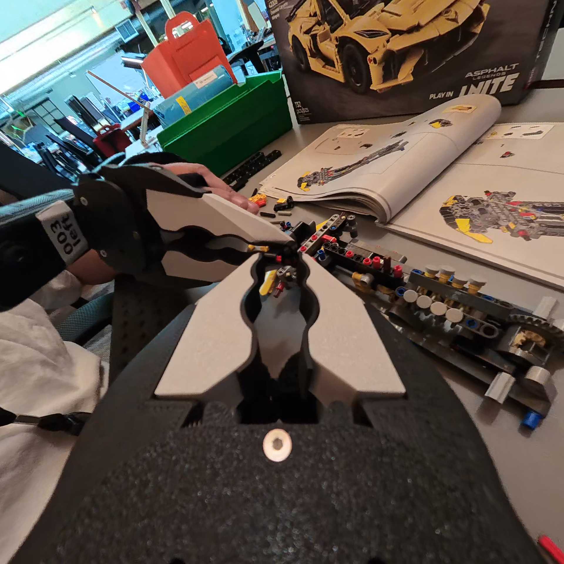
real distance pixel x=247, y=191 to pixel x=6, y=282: 356 mm
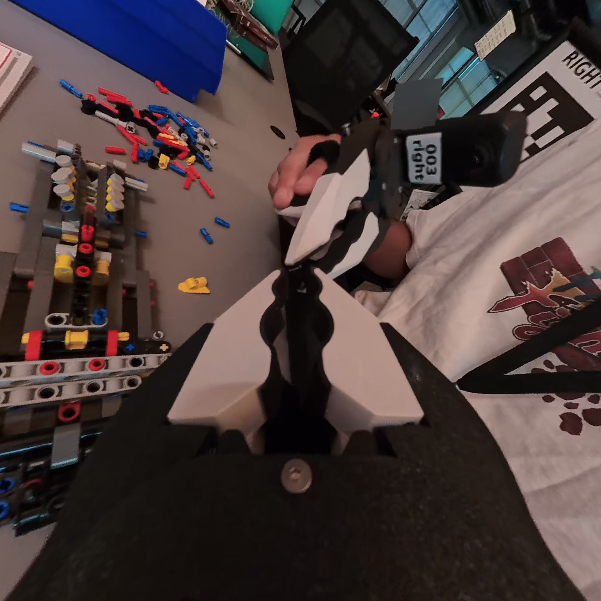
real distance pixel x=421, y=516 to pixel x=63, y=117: 344 mm
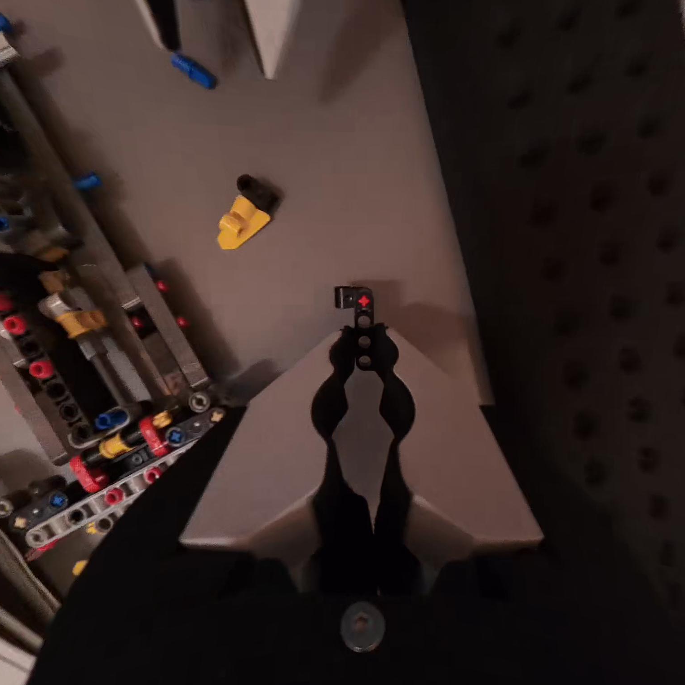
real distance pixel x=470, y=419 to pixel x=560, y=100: 129 mm
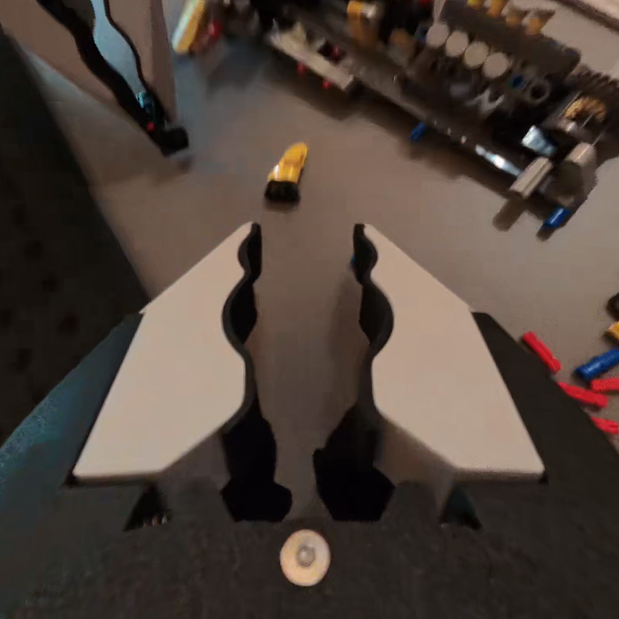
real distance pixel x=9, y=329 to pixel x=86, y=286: 37 mm
